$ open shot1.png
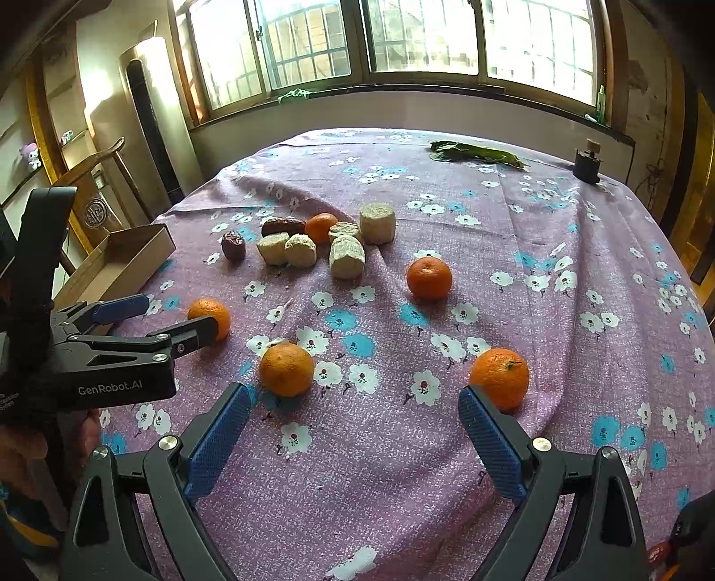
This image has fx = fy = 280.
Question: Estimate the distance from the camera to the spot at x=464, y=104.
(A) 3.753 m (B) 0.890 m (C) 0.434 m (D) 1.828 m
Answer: (B)

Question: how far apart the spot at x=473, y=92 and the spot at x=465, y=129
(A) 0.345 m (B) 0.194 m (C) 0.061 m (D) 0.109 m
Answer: (B)

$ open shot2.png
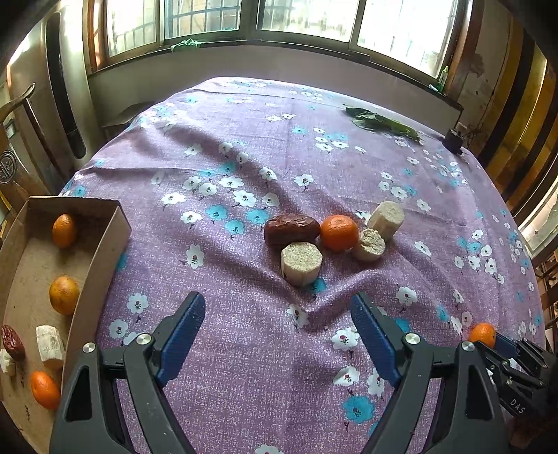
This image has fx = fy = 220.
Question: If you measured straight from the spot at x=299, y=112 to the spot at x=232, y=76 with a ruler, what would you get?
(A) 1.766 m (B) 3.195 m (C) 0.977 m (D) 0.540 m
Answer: (C)

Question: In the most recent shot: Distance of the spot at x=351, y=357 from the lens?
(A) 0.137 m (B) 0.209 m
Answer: (A)

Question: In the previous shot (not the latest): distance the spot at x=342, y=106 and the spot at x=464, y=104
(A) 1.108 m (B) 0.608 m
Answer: (B)

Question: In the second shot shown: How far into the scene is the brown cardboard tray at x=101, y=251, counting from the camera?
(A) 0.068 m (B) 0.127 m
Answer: (B)

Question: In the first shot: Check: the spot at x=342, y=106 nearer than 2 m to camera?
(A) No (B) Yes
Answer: (B)

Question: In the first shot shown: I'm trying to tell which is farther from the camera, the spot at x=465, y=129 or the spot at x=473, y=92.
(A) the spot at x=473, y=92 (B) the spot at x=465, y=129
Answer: (B)

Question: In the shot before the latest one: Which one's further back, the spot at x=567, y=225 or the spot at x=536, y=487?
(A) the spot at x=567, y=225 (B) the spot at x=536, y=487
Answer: (A)

